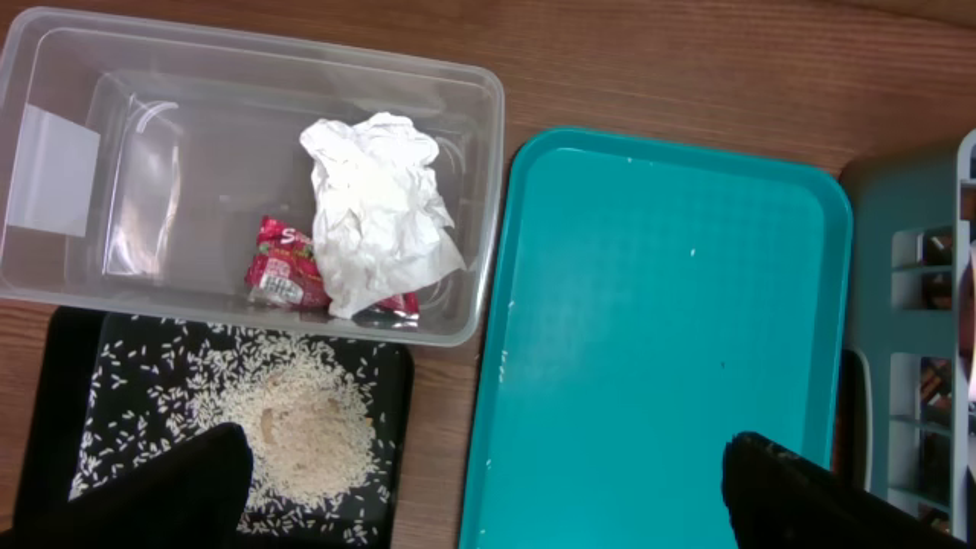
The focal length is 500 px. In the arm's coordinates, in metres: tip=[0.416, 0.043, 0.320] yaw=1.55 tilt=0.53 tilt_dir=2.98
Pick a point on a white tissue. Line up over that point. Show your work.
White tissue: at (388, 253)
Going straight down, the gripper lands at: (456, 343)
Gap right in the image ≈ -0.053 m
Gap up in the image ≈ 0.069 m
Image right, in the arm's axes = (cos(yaw), sin(yaw)) = (cos(1.55), sin(1.55)) = (0.021, 1.000)
Image up, in the arm's axes = (-sin(yaw), cos(yaw)) = (-1.000, 0.021)
Move = gap right * image right + gap up * image up = -0.053 * (0.021, 1.000) + 0.069 * (-1.000, 0.021) = (-0.070, -0.052) m
New position = tip + move = (0.416, 0.043) + (-0.070, -0.052) = (0.346, -0.009) m
Distance to move = sqrt((-0.070)^2 + (-0.052)^2) = 0.087 m
Lined up to begin with (within 0.02 m)? 0.087 >= 0.02, so no
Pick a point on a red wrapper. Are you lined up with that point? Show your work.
Red wrapper: at (282, 279)
Going straight down, the gripper lands at: (456, 343)
Gap right in the image ≈ -0.133 m
Gap up in the image ≈ 0.049 m
Image right, in the arm's axes = (cos(yaw), sin(yaw)) = (cos(1.55), sin(1.55)) = (0.021, 1.000)
Image up, in the arm's axes = (-sin(yaw), cos(yaw)) = (-1.000, 0.021)
Move = gap right * image right + gap up * image up = -0.133 * (0.021, 1.000) + 0.049 * (-1.000, 0.021) = (-0.052, -0.132) m
New position = tip + move = (0.416, 0.043) + (-0.052, -0.132) = (0.364, -0.089) m
Distance to move = sqrt((-0.052)^2 + (-0.132)^2) = 0.142 m
Lined up (within 0.02 m)? 0.142 >= 0.02, so no
